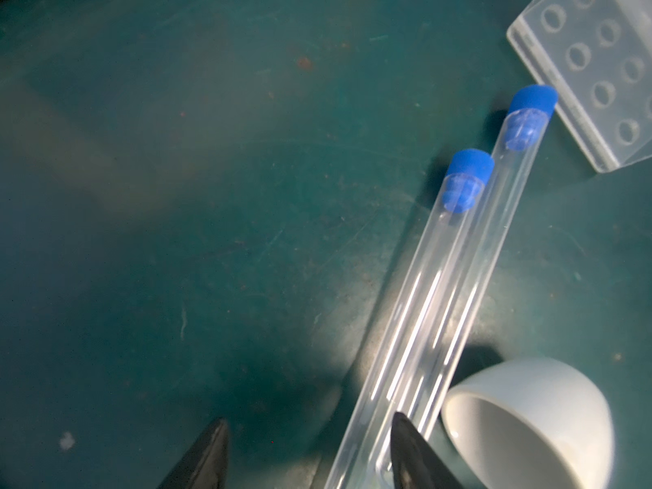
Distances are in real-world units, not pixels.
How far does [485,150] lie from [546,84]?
0.029 m

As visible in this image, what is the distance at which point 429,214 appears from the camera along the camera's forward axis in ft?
0.389

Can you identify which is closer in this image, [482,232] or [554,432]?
[554,432]

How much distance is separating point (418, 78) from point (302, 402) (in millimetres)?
133

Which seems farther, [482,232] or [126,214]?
[482,232]

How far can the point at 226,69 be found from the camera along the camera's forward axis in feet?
0.362

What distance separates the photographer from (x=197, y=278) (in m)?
0.100

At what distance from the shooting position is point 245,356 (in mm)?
100

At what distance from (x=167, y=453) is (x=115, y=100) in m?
0.125

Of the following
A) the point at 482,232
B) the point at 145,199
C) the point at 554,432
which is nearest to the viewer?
the point at 554,432

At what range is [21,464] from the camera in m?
0.083

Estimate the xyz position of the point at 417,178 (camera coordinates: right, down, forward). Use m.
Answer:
(0.037, -0.025, 0.119)

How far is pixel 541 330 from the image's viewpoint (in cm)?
12.2

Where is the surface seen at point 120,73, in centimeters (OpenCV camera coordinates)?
(-7.8, -6.0, 10.3)

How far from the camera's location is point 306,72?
116mm

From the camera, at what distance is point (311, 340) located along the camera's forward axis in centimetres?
10.5

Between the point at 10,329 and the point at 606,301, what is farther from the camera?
the point at 606,301

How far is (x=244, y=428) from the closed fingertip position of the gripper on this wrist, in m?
0.026

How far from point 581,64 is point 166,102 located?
0.558 ft

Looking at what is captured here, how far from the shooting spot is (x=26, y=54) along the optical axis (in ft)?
0.323

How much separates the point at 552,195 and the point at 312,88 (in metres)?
0.111

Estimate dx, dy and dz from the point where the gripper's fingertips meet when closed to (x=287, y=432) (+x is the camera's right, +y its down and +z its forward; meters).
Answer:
(-0.007, 0.009, 0.011)

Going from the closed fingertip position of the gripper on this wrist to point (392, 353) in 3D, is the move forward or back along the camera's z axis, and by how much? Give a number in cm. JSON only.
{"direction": "forward", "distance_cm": 2.1}

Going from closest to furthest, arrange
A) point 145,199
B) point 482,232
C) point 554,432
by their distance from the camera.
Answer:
1. point 554,432
2. point 145,199
3. point 482,232

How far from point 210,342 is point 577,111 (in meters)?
0.174

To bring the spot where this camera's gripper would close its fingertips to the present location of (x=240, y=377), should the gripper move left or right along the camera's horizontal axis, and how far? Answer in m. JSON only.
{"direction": "left", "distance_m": 0.025}

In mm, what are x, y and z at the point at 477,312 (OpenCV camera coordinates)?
(63, 27, 118)
